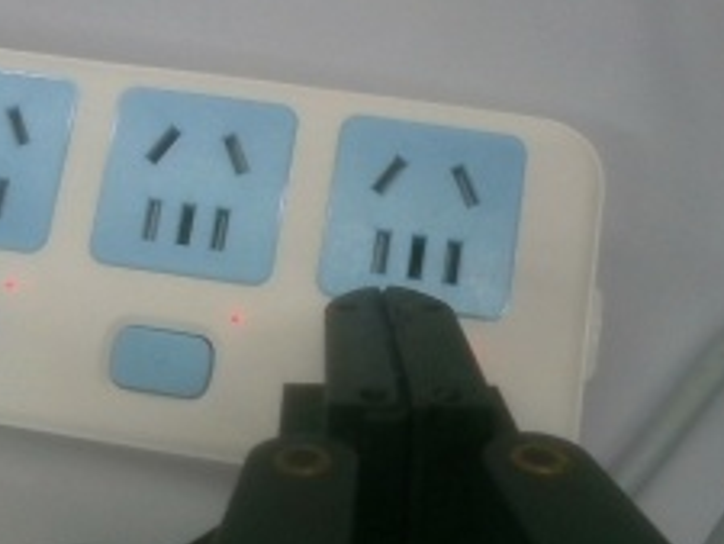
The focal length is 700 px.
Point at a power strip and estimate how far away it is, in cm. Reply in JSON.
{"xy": [33, 243], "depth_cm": 12.8}
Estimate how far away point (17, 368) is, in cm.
12.6
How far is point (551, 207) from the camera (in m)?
0.125
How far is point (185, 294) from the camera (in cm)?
12.5
